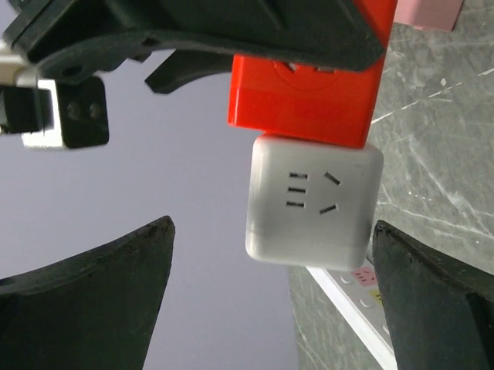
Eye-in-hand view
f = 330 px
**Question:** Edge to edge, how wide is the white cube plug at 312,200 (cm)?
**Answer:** Roughly 5.5cm

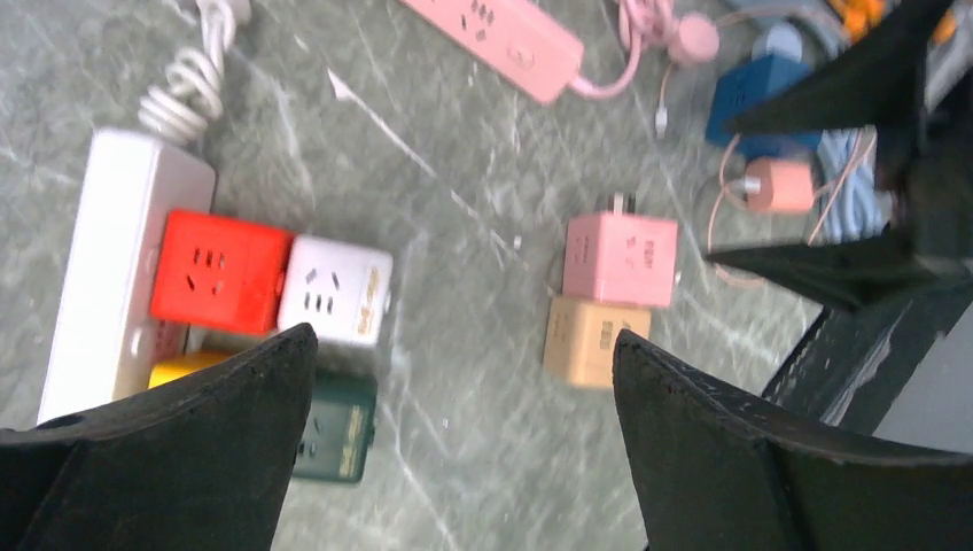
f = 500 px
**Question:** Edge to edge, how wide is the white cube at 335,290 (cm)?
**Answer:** Roughly 5.9cm

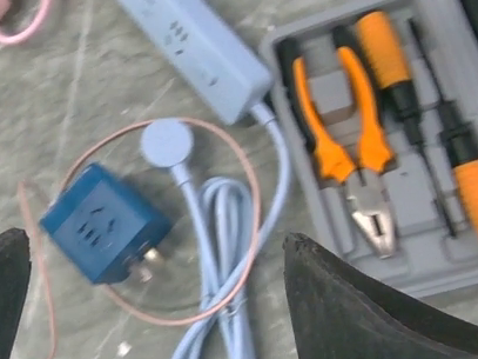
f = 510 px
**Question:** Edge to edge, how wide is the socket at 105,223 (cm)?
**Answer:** Roughly 6.9cm

